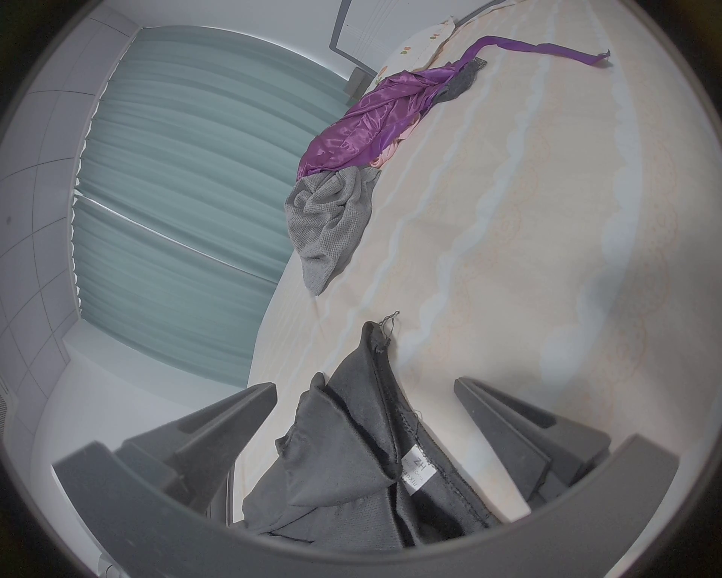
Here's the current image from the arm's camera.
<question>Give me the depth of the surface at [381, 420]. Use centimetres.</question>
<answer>10.5 centimetres</answer>
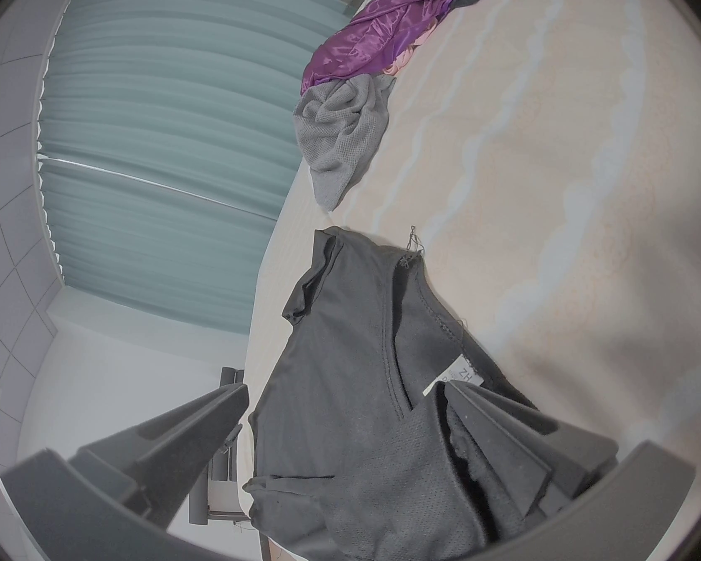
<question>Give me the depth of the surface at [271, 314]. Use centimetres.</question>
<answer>56.6 centimetres</answer>
